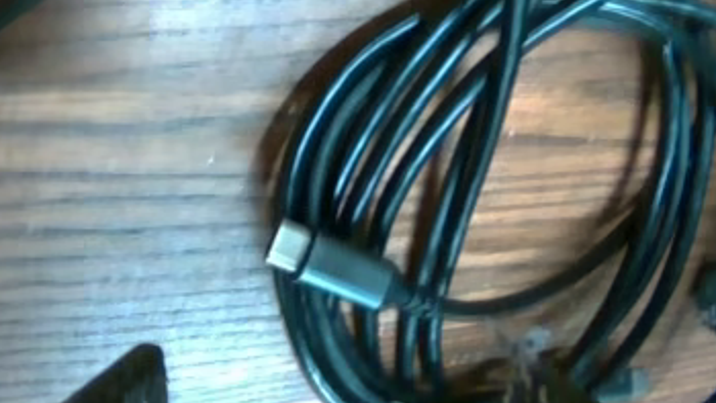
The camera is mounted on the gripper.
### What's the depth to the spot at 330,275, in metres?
Its depth is about 0.142 metres.

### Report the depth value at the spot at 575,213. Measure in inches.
The camera is 7.0 inches from the spot at 575,213.

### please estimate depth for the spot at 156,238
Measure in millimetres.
139 millimetres, roughly.

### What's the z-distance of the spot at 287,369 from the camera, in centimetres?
I'd say 16.6 centimetres.

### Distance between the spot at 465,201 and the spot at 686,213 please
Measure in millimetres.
It's about 70 millimetres.

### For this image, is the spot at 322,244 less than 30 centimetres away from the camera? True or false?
True.

